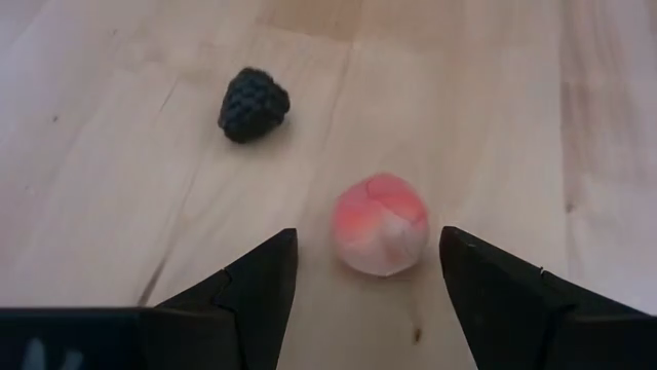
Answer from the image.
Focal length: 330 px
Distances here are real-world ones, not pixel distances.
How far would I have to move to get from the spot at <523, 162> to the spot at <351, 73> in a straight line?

About 0.079 metres

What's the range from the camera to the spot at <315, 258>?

About 0.111 metres

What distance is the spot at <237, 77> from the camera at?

About 0.115 metres

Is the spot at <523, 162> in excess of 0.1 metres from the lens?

Yes

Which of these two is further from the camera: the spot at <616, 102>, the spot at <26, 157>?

The spot at <616, 102>

